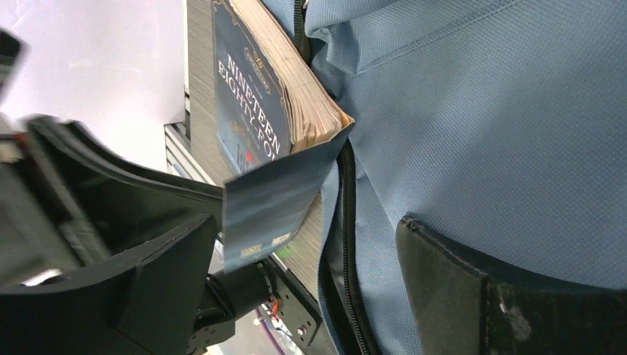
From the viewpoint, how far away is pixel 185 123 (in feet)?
1.74

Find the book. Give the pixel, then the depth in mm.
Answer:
(251, 97), 226 mm

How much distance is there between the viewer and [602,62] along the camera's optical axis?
3.49 inches

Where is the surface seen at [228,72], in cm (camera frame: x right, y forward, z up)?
(-6.4, 25.1, 8.6)

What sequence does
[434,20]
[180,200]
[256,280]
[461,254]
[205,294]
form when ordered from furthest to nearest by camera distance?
[256,280] > [205,294] > [180,200] > [434,20] > [461,254]

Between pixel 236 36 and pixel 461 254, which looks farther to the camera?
pixel 236 36

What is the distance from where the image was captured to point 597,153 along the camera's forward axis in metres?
0.10

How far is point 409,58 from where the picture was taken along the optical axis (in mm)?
142

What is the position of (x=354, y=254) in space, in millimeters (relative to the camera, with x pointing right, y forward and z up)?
(26, 185, -42)

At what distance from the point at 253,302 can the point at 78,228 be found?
25.3 cm

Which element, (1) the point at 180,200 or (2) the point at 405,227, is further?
(1) the point at 180,200

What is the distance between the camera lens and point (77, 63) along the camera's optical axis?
1.342 ft

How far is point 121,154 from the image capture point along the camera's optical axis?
1.741ft

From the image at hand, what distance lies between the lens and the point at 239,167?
1.092 ft

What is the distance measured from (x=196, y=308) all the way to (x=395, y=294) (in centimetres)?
9.6

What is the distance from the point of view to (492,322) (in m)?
0.07

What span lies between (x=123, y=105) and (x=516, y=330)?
551mm

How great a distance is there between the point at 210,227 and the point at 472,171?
114 millimetres
